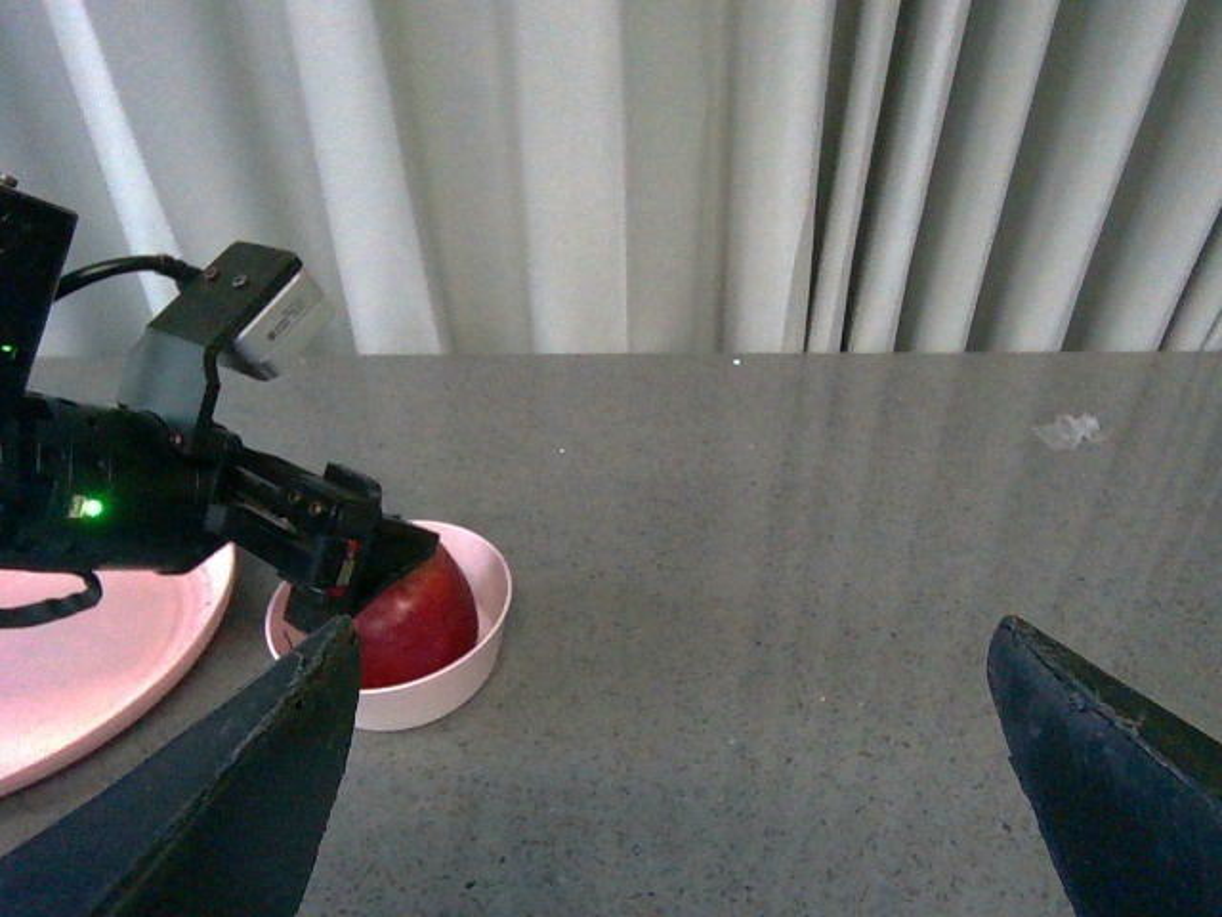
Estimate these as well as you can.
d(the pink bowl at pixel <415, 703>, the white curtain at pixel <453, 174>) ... 18.6 inches
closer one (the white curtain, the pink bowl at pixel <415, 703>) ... the pink bowl
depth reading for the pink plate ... 15.1 inches
